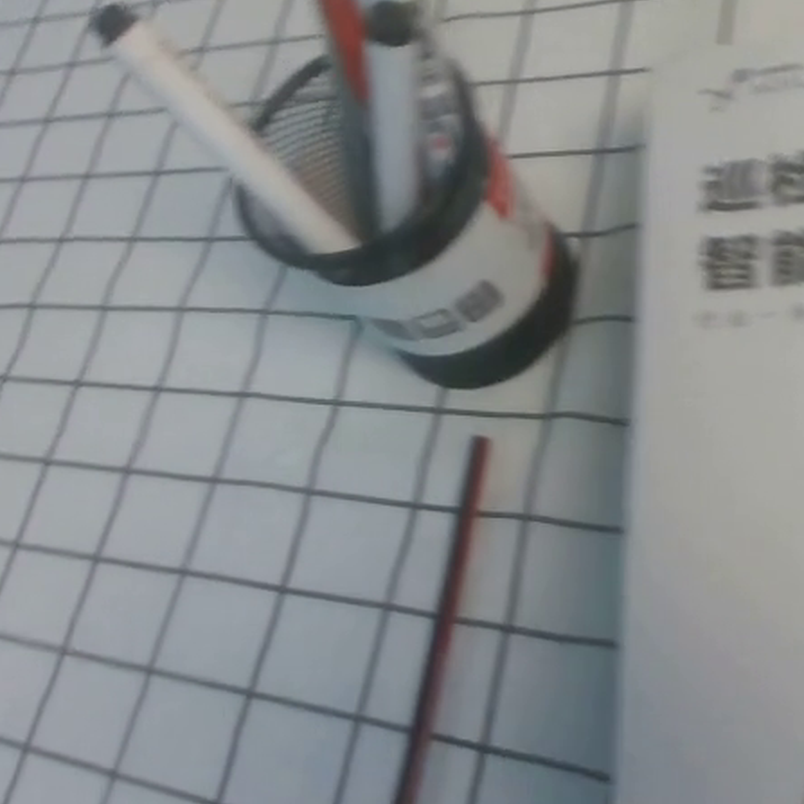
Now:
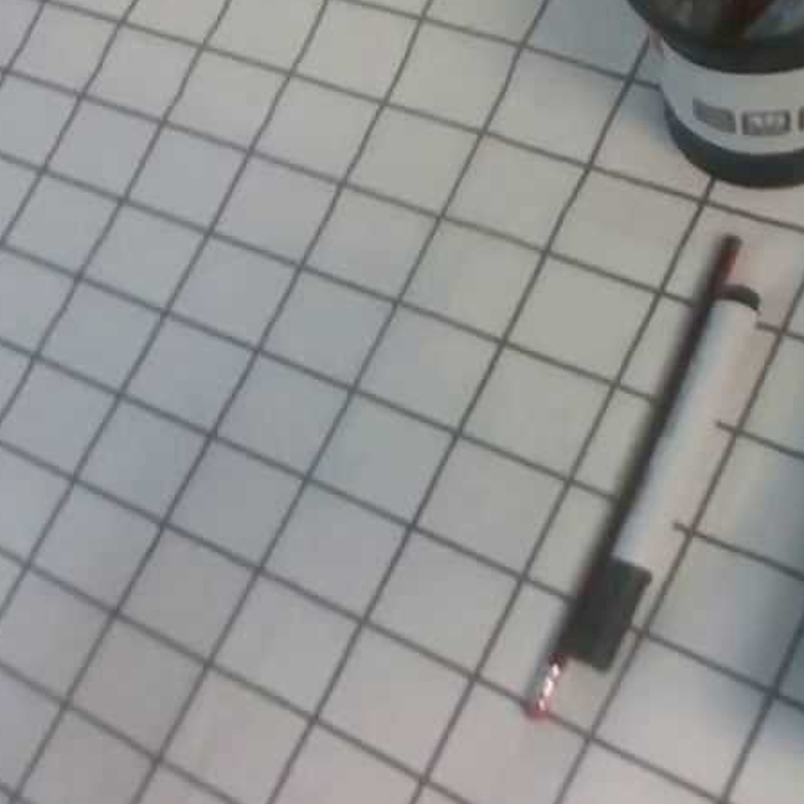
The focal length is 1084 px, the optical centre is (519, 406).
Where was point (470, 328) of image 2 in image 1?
[251, 582]
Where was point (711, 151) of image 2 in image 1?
[424, 364]
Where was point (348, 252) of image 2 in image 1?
[137, 533]
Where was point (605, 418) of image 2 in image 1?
[378, 641]
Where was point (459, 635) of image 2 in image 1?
out of view
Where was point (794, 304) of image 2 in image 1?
[532, 488]
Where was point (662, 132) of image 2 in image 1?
[394, 357]
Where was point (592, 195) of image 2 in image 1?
[344, 428]
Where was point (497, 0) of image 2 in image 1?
[244, 276]
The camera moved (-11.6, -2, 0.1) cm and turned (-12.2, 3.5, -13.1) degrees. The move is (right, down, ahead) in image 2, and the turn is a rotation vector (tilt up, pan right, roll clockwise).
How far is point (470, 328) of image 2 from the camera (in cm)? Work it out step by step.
Match in image 1: (251, 582)
Lens distortion: small
With the camera's turn undone = (251, 582) rotated by (12.2, -3.5, 13.1) degrees = (175, 279)
Shift in x = 175 - 470 = -295 px
Pixels from centre = 175 - 519 = -344 px
Depth = (focal length * move right - pixels from centre * move ahead) / shift = (1084 * (-11.6) - (-344) * 0.1) / (-295) = (-12574.4 - (-34.4)) / (-295) = -12540 / (-295) = 42.5 cm
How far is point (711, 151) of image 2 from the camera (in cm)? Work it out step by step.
Match in image 1: (424, 364)
Lens distortion: small
With the camera's turn undone = (424, 364) rotated by (12.2, -3.5, 13.1) degrees = (392, 99)
Shift in x = 392 - 711 = -319 px
Pixels from centre = 392 - 519 = -127 px
Depth = (focal length * move right - pixels from centre * move ahead) / shift = (1084 * (-11.6) - (-127) * 0.1) / (-319) = (-12574.4 - (-12.7)) / (-319) = -12561.7 / (-319) = 39.4 cm
